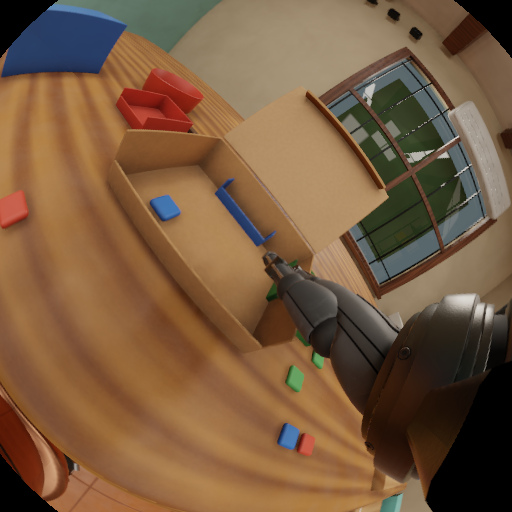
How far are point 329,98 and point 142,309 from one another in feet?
6.461

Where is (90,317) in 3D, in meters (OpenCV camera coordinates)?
(-0.109, 0.041, 0.091)

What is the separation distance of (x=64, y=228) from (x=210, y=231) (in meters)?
0.156

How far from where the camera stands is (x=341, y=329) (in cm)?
6.6

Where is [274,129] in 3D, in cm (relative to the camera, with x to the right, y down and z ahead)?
(2.6, -17.9, 23.5)

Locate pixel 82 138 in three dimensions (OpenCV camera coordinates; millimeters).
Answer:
(-196, -133, 128)

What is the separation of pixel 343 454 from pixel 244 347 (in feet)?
0.944

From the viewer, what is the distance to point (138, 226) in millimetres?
148

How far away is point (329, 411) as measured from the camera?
0.699 feet

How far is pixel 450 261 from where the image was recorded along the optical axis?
1.423 m

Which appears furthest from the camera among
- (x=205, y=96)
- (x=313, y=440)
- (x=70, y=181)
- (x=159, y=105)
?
(x=205, y=96)

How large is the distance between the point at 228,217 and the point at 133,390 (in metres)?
0.228

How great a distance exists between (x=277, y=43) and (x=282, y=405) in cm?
251.9

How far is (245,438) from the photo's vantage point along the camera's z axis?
0.388ft

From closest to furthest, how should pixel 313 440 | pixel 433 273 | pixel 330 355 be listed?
1. pixel 330 355
2. pixel 313 440
3. pixel 433 273

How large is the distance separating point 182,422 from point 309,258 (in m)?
0.245

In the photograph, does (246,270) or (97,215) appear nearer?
(97,215)

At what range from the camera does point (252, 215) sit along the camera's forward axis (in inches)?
10.97

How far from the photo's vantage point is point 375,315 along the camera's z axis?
0.211 feet

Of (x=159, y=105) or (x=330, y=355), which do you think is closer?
(x=330, y=355)

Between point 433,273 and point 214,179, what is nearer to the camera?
point 214,179

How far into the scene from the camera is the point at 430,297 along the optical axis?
1.676 meters

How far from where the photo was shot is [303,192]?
25.4 centimetres
